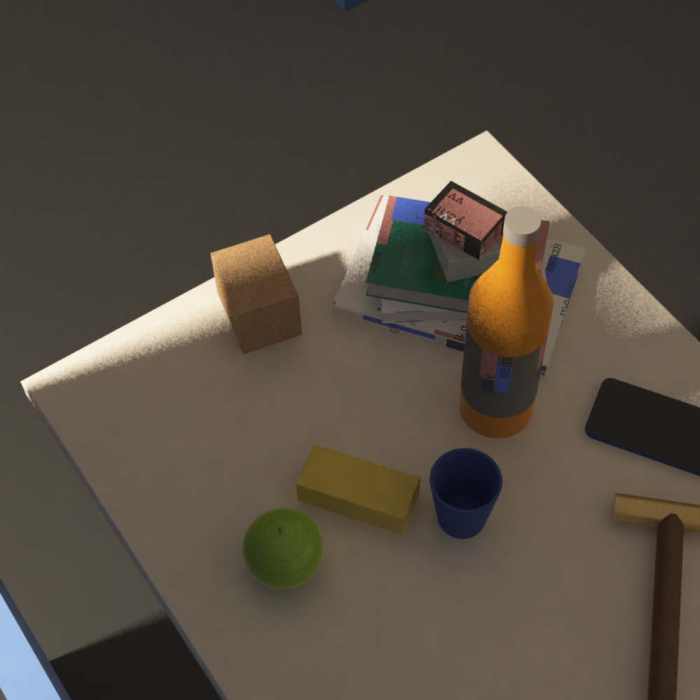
Which is nearer to the camera, would you say: the spot at (564, 59) or the spot at (450, 247)?

the spot at (450, 247)

Please tell me the depth of the cup at pixel (464, 491) as seen from the camera.

1.29 metres

I need to know which of the spot at (397, 64) and the spot at (160, 459) is farther from the camera.

the spot at (397, 64)

is the box at pixel (358, 488) closer than 2 metres to the camera

yes

The spot at (433, 678) — depth?

1.20 metres

